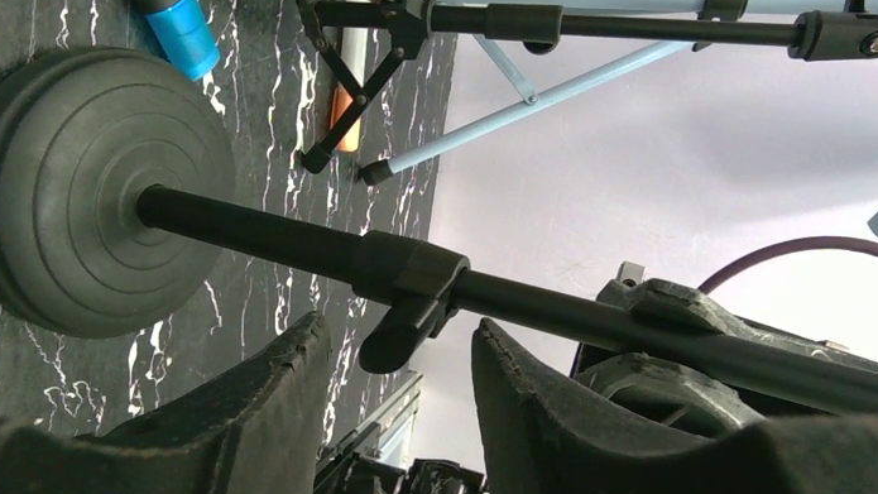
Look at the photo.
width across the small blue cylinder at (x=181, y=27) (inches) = 0.8
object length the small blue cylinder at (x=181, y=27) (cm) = 3.0
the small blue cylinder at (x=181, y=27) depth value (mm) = 223
